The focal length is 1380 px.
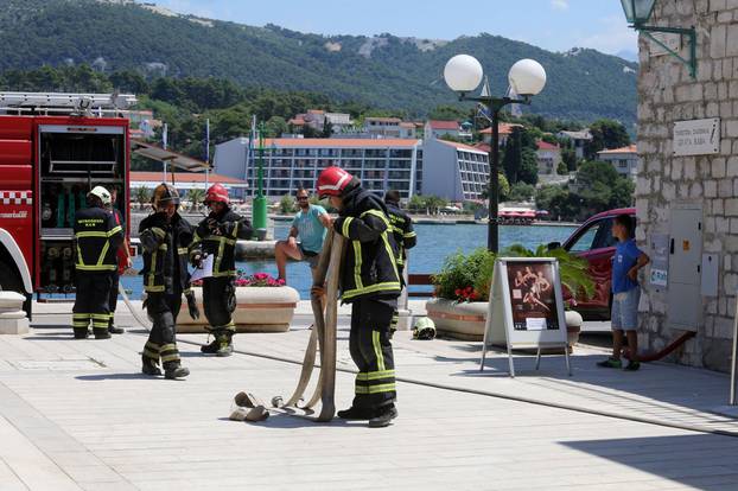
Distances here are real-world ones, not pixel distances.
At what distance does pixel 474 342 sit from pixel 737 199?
4.39 meters

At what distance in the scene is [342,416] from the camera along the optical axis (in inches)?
424

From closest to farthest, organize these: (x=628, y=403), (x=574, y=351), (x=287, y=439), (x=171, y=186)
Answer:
(x=287, y=439) < (x=628, y=403) < (x=171, y=186) < (x=574, y=351)

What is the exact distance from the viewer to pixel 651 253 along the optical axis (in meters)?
15.6

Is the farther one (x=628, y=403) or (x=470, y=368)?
(x=470, y=368)

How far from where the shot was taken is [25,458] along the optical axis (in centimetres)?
859

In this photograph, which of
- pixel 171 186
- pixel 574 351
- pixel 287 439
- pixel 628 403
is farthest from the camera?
pixel 574 351

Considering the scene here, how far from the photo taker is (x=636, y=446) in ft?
31.7

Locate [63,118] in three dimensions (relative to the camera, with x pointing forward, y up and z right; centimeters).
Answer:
(1875, 173, -414)

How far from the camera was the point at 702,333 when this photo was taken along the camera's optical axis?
48.2 feet

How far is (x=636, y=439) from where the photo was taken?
9.99 m

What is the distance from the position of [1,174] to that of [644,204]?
8395 mm

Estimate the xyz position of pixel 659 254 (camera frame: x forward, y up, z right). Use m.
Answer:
(15.48, -0.10, 3.25)

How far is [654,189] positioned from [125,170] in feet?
24.3

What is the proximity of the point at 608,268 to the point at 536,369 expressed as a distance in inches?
181

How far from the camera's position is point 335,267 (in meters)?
10.6

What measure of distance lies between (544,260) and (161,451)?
6131 mm

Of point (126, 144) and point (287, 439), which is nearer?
point (287, 439)

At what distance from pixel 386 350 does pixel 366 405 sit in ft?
1.46

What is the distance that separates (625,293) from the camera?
47.9 feet

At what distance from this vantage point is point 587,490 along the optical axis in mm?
8055

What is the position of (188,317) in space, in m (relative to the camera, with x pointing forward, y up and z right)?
(17.92, -0.93, -2.35)

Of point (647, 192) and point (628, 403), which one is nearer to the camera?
point (628, 403)
